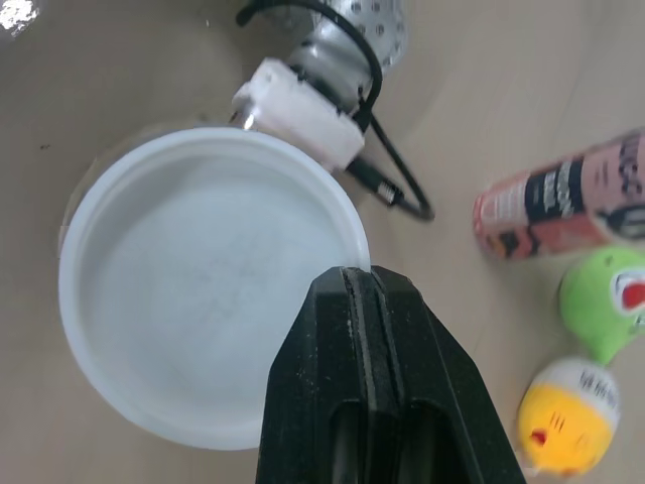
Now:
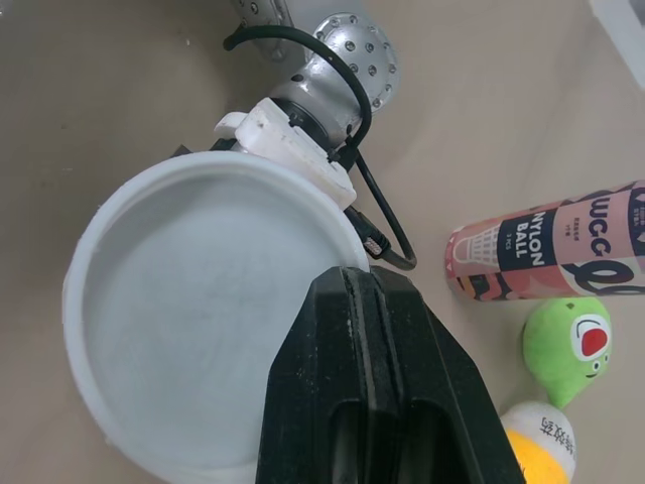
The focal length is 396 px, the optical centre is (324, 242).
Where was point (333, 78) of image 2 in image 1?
[341, 40]
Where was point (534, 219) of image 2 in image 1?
[561, 168]
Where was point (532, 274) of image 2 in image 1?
[562, 226]
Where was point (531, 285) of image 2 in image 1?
[562, 238]
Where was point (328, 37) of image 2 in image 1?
[334, 1]
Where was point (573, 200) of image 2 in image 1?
[601, 144]
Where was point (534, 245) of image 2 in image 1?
[562, 195]
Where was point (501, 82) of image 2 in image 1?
[526, 34]
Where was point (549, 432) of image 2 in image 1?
[589, 388]
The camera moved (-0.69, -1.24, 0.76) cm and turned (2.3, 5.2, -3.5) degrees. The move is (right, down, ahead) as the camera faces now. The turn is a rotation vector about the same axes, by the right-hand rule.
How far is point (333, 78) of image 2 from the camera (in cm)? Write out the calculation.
Same point in image 1: (341, 40)
Lens distortion: small
Without the rotation = (341, 40) rotated by (-2.3, -5.2, 3.5) degrees = (317, 60)
Parallax in y = 60 − 78 = -18 px
Pixels from centre = 60 − 242 = -182 px
Depth = (focal length × move down − pixels from centre × move ahead) / parallax = (396 × (-1.24) − (-182) × 0.76) / (-18) = (-491.04 − (-138.32)) / (-18) = -352.72 / (-18) = 19.6 cm
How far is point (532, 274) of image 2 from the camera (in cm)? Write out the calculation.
Same point in image 1: (562, 226)
Lens distortion: small
Without the rotation = (562, 226) rotated by (-2.3, -5.2, 3.5) degrees = (516, 255)
Parallax in y = 255 − 274 = -19 px
Pixels from centre = 255 − 242 = 13 px
Depth = (focal length × move down − pixels from centre × move ahead) / parallax = (396 × (-1.24) − 13 × 0.76) / (-19) = (-491.04 − 9.88) / (-19) = -500.92 / (-19) = 26.4 cm
